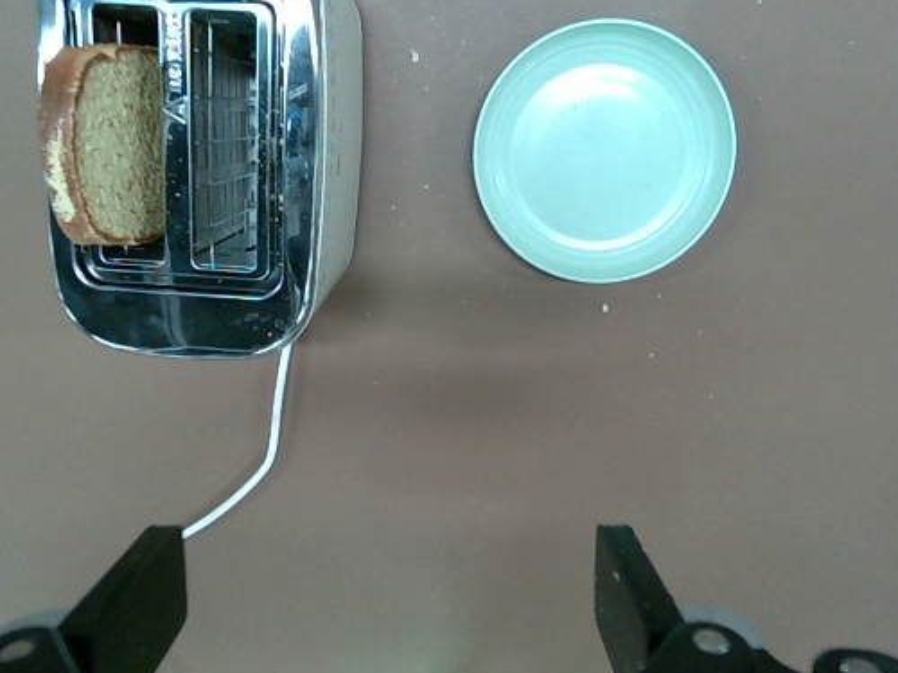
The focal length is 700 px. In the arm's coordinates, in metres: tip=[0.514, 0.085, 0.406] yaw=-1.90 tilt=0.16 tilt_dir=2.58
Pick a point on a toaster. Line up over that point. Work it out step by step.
Toaster: pixel (327, 108)
Going straight down, the gripper lands at: (443, 229)
Gap right in the image ~ -0.057 m
Gap up in the image ~ 0.099 m
Image right, in the arm's axes = (cos(yaw), sin(yaw)) = (cos(-1.90), sin(-1.90)) = (-0.323, -0.946)
Image up, in the arm's axes = (-sin(yaw), cos(yaw)) = (0.946, -0.323)
Move = gap right * image right + gap up * image up = -0.057 * (-0.323, -0.946) + 0.099 * (0.946, -0.323) = (0.112, 0.022) m
New position = tip + move = (0.514, 0.085) + (0.112, 0.022) = (0.626, 0.107) m
Distance to move = sqrt(0.112**2 + 0.022**2) = 0.114 m
Lined up already (within 0.02 m)? 0.114 >= 0.02, so no
